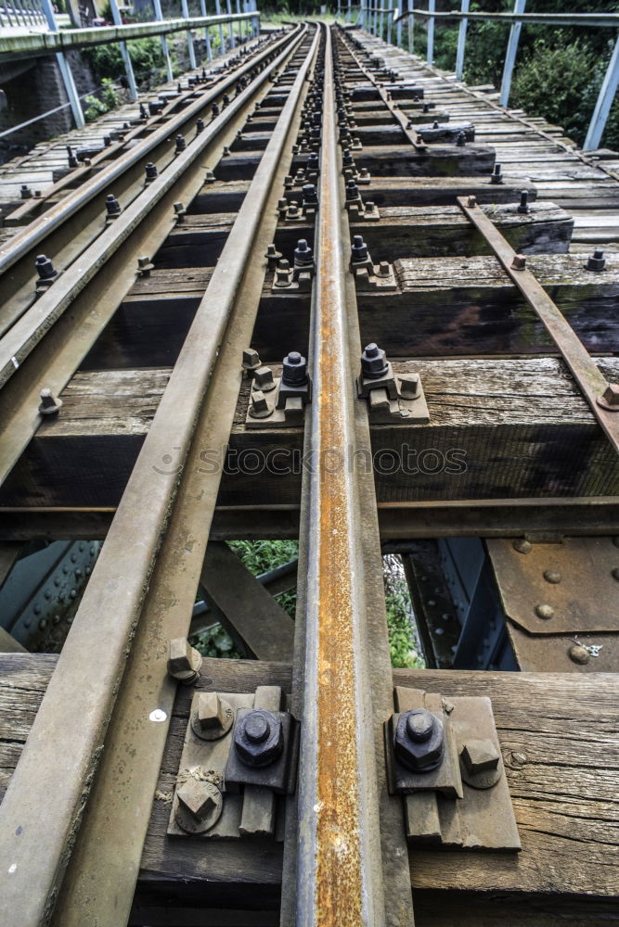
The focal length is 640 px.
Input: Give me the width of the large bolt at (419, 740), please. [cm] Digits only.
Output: 6
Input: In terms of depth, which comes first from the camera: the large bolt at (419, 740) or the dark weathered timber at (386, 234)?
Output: large bolt
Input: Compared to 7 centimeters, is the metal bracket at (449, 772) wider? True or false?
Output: True.
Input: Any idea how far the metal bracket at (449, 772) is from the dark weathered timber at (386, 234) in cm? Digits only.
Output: 154
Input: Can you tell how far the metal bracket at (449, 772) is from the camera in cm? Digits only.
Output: 73
